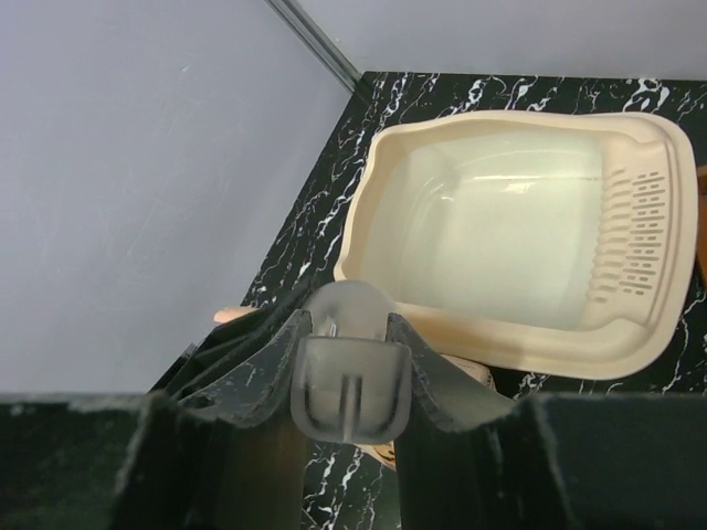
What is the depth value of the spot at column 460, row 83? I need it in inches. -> Looks like 27.7 in.
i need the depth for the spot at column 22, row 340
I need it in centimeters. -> About 63.5 cm from the camera.
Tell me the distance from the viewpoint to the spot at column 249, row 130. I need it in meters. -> Close to 0.774 m.
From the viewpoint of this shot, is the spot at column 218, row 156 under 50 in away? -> Yes.
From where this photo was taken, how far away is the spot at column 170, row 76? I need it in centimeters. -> Estimated at 65.8 cm.
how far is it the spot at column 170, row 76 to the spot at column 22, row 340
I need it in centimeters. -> 45.4 cm
